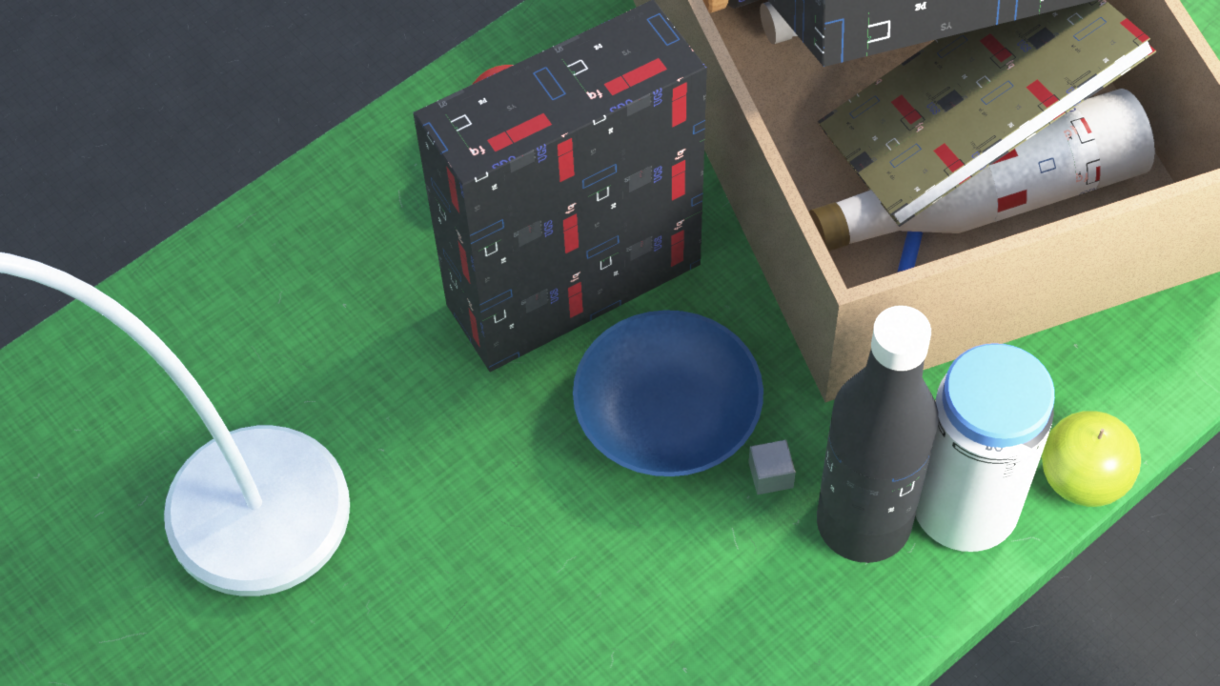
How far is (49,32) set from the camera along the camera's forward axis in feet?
7.471

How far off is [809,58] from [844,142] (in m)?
0.107

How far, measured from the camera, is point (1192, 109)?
1.327 meters

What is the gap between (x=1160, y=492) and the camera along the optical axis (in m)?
1.956

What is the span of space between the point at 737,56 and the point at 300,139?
0.858 metres

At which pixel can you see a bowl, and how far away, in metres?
(668, 393), 1.309 metres

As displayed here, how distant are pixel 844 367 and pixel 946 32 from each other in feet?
0.735

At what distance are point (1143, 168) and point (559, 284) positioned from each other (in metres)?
0.404

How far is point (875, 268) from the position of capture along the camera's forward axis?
53.38 inches

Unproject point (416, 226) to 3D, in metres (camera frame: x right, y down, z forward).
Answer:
(-0.133, -0.080, 1.385)

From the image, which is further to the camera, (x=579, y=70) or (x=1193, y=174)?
(x=1193, y=174)

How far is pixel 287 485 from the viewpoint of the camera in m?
1.265

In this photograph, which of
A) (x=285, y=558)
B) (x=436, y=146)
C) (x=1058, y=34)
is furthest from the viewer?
(x=1058, y=34)

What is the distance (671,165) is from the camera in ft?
4.078

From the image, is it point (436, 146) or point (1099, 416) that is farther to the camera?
point (1099, 416)

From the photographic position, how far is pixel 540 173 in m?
1.173

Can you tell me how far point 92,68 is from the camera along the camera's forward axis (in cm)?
225.0

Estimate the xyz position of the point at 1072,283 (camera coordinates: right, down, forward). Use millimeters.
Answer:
(296, -38, 1290)
